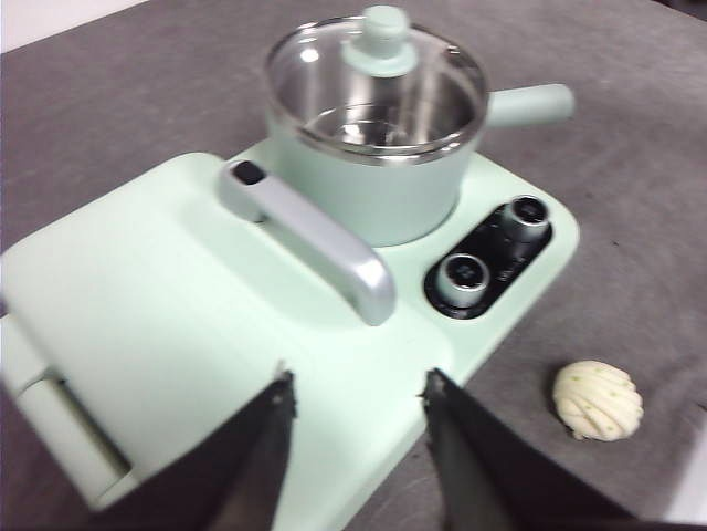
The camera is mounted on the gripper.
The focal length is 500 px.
depth diff the surface at (x=61, y=74) - the surface at (x=439, y=101) = 188 millimeters
depth diff the surface at (x=261, y=115) - the surface at (x=359, y=472) = 299 millimeters
depth diff the surface at (x=531, y=47) - the surface at (x=366, y=397) = 409 millimeters
camera range to the surface at (x=316, y=479) = 241 millimeters
point-to-point distance the surface at (x=531, y=47)–the surface at (x=366, y=397) = 592 millimeters
the surface at (x=261, y=115) distance from the surface at (x=359, y=472) = 414 millimeters
estimated 3D distance, the surface at (x=61, y=74) to the surface at (x=439, y=101) = 444 millimeters
